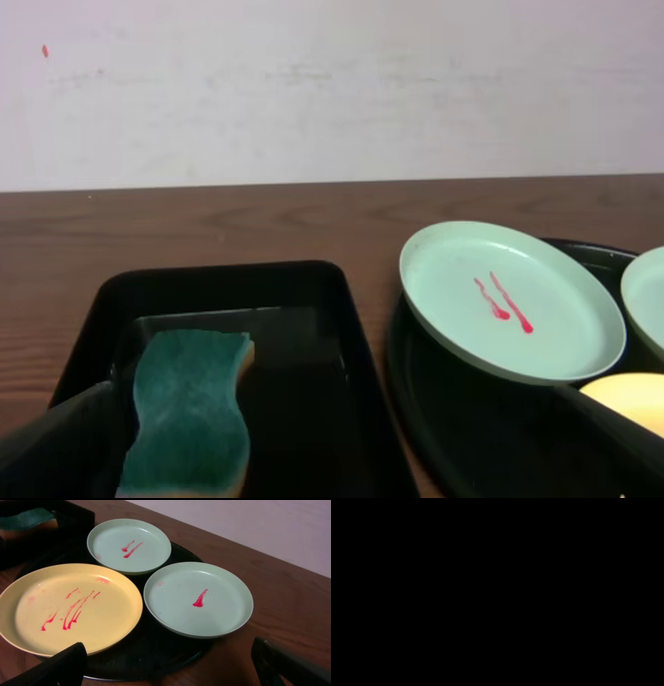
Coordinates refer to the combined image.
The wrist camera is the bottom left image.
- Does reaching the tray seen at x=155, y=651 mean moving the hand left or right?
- left
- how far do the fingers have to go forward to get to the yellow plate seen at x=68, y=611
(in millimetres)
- 143 millimetres
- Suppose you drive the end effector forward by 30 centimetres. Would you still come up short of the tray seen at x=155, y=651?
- no
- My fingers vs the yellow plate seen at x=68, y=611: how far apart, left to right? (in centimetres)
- left: 14.5 centimetres
